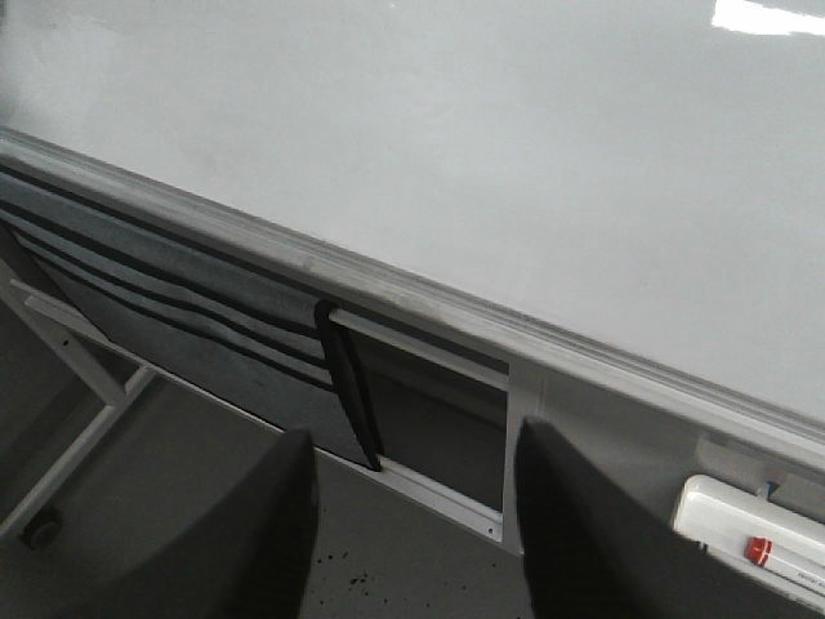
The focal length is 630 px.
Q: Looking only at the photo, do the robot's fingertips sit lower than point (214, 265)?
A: yes
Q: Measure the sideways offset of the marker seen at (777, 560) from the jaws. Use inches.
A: right 7.8 inches
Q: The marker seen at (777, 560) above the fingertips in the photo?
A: no
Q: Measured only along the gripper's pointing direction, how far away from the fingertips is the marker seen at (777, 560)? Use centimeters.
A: 17.2 centimeters
